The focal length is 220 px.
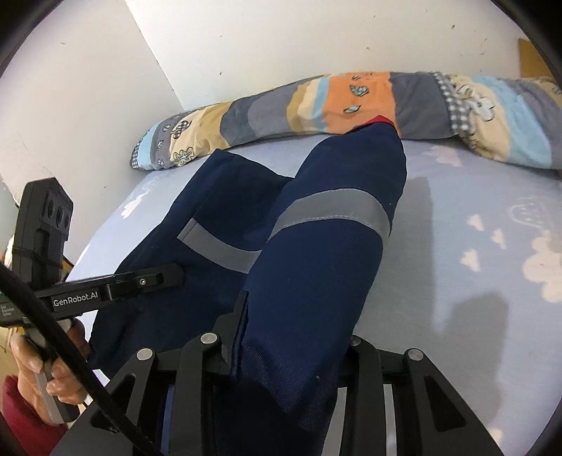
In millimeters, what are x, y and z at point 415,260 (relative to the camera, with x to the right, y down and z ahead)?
(157, 22, 207)

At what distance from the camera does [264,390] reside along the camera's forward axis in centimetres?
6.5

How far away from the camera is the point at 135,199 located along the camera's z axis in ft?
2.351

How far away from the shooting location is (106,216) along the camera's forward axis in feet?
2.472

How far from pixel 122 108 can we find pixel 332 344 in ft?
4.009

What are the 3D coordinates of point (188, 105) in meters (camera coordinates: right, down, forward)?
(-0.515, -0.800, 1.004)

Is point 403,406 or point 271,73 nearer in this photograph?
point 403,406

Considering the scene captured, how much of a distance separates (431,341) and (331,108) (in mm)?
451

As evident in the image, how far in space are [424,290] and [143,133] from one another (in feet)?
4.009

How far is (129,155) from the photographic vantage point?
808mm

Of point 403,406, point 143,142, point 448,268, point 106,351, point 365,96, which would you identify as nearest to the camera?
point 403,406

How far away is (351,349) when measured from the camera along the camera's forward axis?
7.5cm

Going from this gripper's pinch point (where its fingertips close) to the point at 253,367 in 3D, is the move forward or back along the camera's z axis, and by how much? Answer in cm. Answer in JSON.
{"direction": "back", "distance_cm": 5.7}

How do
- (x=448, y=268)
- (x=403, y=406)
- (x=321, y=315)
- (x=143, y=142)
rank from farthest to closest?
(x=143, y=142) > (x=448, y=268) > (x=321, y=315) > (x=403, y=406)

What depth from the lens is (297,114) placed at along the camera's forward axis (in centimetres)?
42.9

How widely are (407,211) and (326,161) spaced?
0.173m

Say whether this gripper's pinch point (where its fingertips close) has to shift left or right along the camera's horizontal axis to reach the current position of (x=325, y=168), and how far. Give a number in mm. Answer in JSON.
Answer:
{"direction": "right", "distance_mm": 35}

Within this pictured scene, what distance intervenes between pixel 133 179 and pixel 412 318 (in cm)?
112.6

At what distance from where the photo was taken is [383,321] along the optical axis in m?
0.181

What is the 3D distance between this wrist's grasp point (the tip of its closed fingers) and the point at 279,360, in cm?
5.7

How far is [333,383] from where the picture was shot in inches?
2.56

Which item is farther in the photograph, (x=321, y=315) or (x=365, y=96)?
(x=365, y=96)

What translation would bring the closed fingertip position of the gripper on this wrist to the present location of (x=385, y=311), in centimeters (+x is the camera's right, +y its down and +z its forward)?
(10.7, 3.3, 5.7)

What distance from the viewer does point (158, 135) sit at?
2.245ft

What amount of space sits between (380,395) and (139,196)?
90.0cm

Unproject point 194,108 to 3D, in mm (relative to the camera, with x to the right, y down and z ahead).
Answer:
(-473, -774, 1014)

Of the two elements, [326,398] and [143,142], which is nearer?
[326,398]
